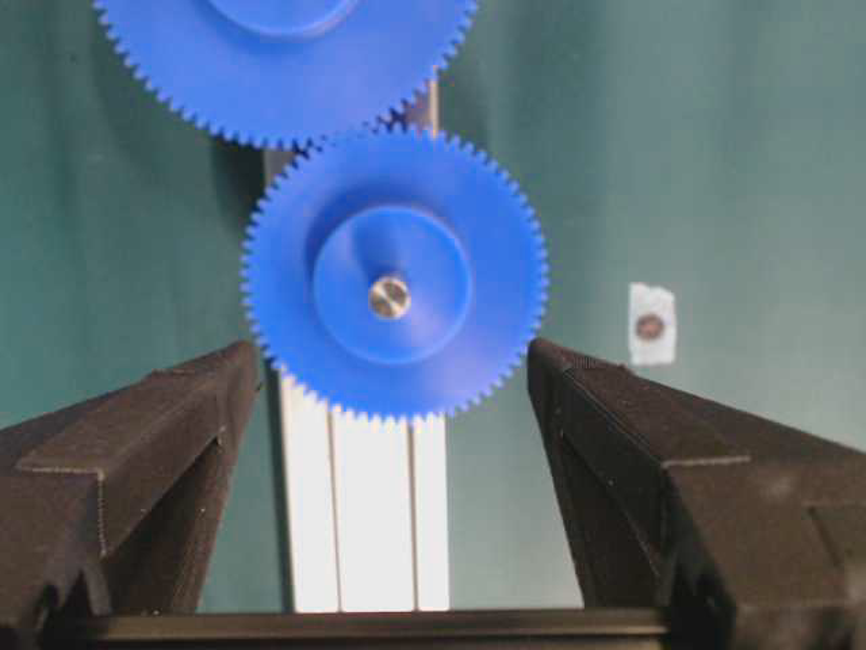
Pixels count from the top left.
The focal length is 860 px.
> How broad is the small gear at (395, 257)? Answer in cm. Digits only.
9.7
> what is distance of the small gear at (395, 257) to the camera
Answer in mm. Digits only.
264
